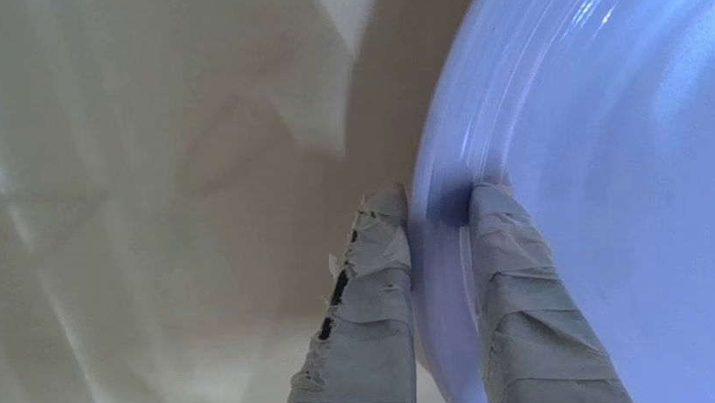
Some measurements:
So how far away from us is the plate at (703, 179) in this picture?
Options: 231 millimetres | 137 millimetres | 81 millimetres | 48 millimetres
137 millimetres
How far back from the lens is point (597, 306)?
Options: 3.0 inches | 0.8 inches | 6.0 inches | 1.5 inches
6.0 inches
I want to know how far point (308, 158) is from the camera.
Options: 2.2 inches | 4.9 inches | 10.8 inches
4.9 inches
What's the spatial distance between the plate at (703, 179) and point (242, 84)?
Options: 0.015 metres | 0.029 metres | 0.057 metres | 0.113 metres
0.113 metres
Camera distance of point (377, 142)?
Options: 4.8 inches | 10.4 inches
4.8 inches
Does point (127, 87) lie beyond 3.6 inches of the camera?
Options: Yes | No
Yes
